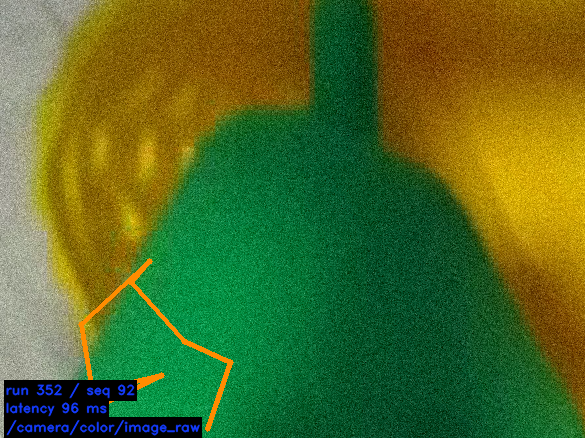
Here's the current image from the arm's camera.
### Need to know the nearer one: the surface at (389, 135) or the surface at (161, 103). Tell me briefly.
The surface at (161, 103), it seems.

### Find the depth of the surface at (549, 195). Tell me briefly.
Roughly 28.4cm from the viewpoint.

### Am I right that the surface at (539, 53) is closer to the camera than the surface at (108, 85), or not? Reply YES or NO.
NO

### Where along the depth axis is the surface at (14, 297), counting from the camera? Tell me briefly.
The camera is 31.0cm from the surface at (14, 297).

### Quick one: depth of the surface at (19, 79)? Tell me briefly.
Maybe 31.3cm.

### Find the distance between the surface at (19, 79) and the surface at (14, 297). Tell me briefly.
roughly 6.8cm

